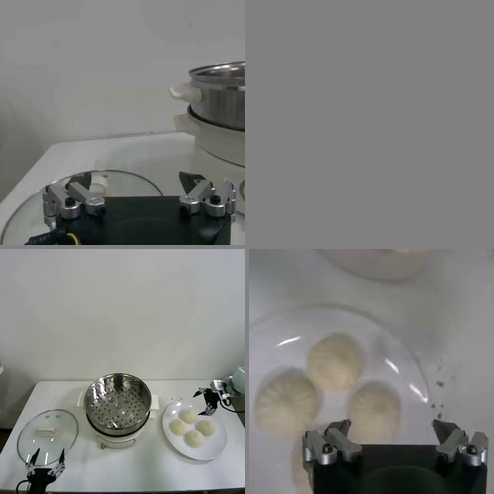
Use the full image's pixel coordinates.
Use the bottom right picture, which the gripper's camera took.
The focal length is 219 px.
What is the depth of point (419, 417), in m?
0.339
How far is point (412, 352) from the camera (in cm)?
34.9
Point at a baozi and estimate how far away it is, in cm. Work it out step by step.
Position in the image: (393, 429)
Edges: (348, 412), (400, 412)
Size in pixels = 400 - 348 = 52 px
Physical size ≈ 7.9 cm
Distance = focal length · physical size / size in pixels = 219 · 7.9 / 52 = 33.3 cm
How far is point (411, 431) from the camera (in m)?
0.333
